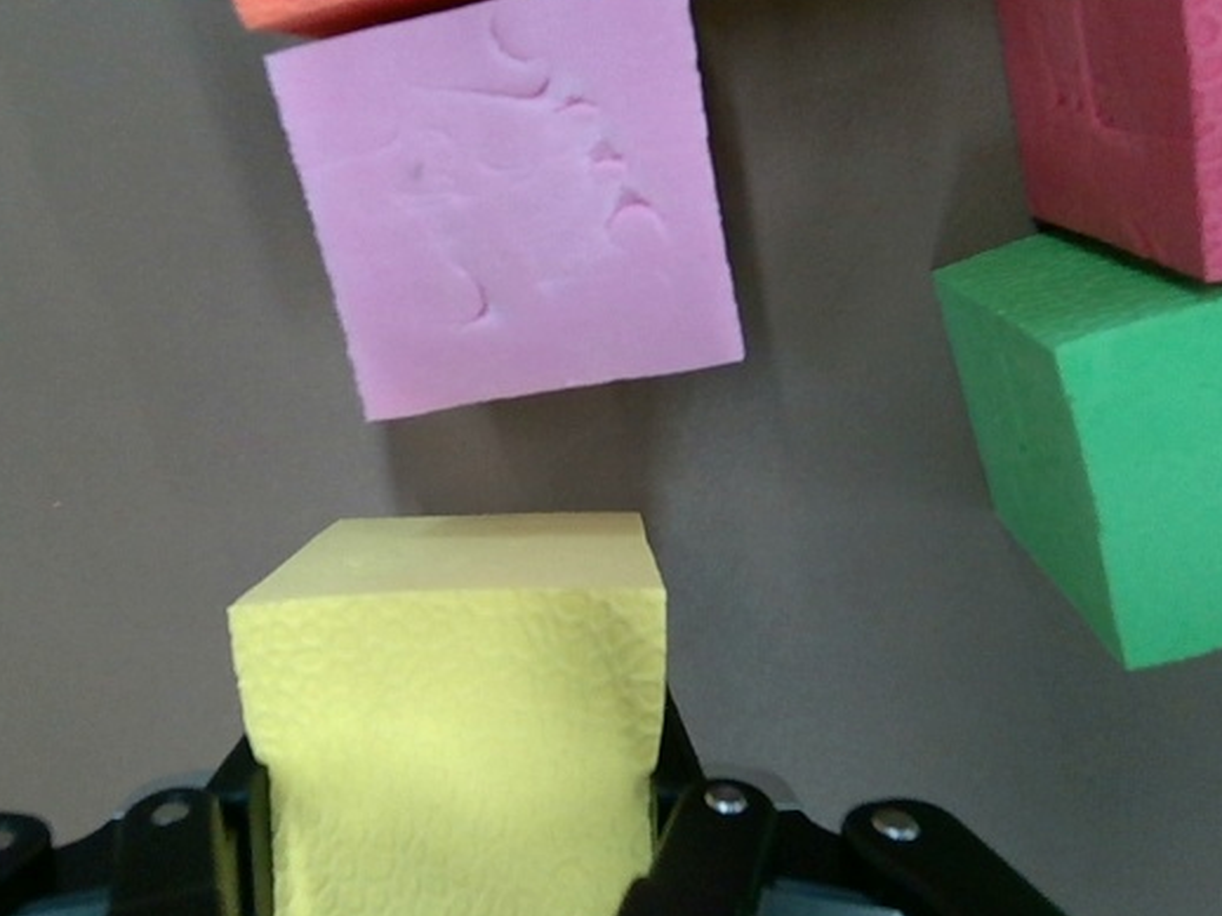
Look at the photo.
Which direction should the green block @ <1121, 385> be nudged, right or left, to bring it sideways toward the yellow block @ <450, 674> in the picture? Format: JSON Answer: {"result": "left"}
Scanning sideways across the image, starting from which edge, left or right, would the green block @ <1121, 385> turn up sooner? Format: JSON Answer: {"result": "right"}
